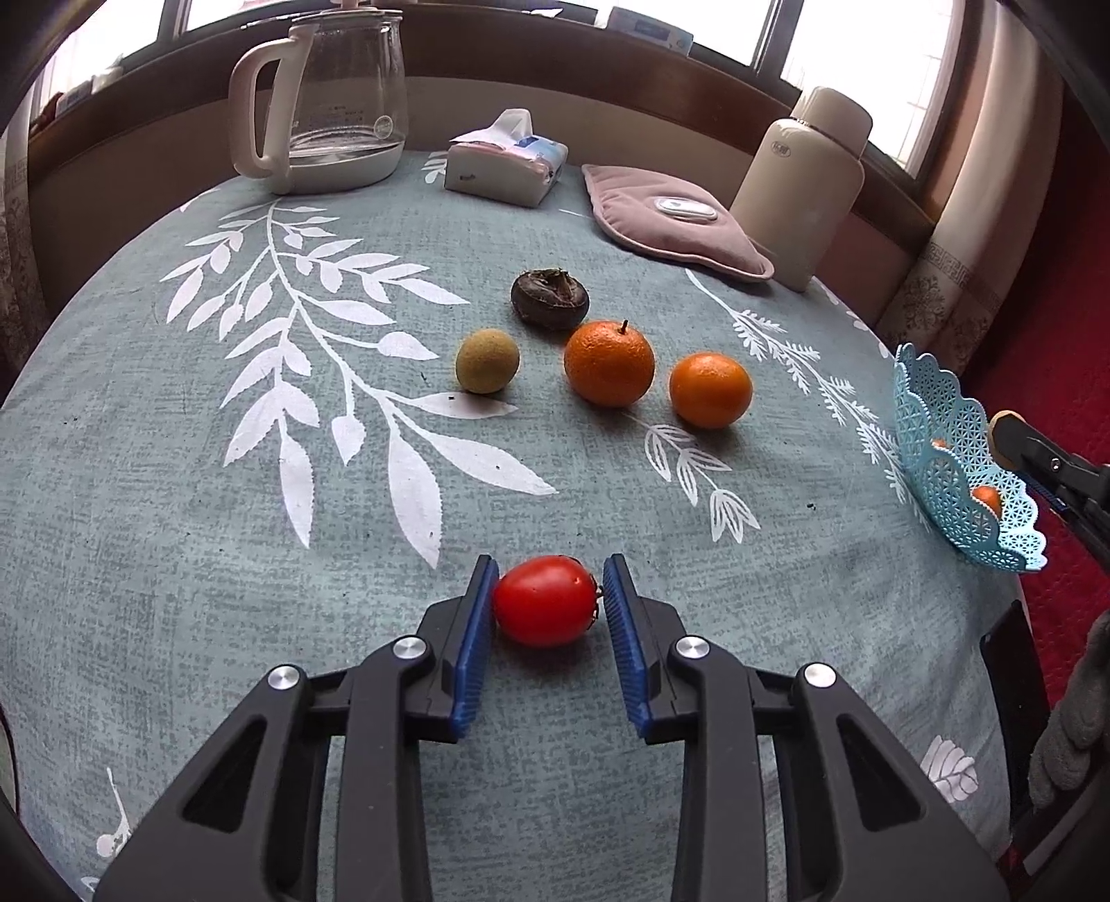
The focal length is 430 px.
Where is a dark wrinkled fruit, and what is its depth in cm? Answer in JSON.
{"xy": [550, 299], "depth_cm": 20.5}
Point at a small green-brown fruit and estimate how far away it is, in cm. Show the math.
Location: (488, 361)
Opposite edges: (484, 395), (491, 328)
Apparent size = sqrt((491 - 484)^2 + (395 - 328)^2) = 67 px
True size ≈ 2.8 cm
Depth = focal length * true size / apparent size = 430 * 2.8 / 67 = 18.0 cm
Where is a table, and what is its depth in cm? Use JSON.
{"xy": [209, 556], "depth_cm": 10.2}
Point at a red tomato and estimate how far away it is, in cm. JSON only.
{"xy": [547, 601], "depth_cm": 10.5}
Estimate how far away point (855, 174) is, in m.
0.288
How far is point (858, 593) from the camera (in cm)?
15.5
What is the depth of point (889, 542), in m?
0.182
